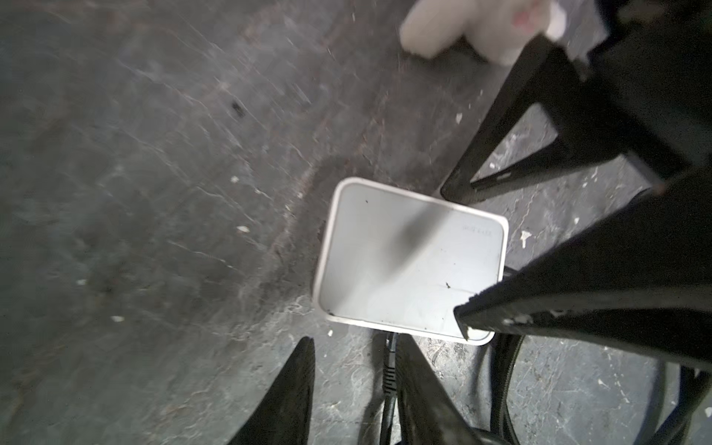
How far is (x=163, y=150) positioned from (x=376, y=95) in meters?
0.127

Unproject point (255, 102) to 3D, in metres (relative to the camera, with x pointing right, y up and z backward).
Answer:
(-0.058, 0.060, -0.146)

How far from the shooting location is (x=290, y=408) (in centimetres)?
6.3

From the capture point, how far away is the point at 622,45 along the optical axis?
0.237 feet

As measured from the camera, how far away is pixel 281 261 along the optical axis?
0.143m

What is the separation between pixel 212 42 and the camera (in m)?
0.144

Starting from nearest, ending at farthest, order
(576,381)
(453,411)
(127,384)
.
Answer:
(453,411) < (127,384) < (576,381)

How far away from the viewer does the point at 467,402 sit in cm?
15.8

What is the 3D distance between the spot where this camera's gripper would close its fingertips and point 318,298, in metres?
0.035

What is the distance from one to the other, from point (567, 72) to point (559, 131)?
2.4 centimetres

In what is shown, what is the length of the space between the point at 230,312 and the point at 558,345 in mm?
216

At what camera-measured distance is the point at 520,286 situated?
77 mm

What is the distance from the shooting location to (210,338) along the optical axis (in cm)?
13.3

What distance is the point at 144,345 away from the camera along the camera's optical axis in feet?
0.420

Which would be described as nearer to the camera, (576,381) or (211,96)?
(211,96)

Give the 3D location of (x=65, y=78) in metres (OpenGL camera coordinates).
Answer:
(-0.151, 0.064, -0.129)

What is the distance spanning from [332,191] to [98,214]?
0.122 metres

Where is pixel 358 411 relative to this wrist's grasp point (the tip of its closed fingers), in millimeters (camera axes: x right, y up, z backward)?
(3, -58, -51)

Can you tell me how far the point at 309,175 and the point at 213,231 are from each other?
0.198ft

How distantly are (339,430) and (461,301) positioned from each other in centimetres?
9.8

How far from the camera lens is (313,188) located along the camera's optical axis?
0.149 m

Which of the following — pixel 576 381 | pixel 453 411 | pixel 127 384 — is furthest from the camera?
pixel 576 381

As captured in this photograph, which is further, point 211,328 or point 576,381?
point 576,381

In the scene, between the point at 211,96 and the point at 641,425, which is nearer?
the point at 211,96

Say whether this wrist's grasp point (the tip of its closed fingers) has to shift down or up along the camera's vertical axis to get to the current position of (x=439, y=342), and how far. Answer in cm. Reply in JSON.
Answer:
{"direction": "down", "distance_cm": 2.6}

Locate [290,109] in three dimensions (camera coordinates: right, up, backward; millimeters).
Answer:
(-38, 57, -149)

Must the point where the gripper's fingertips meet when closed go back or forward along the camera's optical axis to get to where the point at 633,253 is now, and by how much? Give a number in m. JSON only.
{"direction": "back", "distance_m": 0.041}
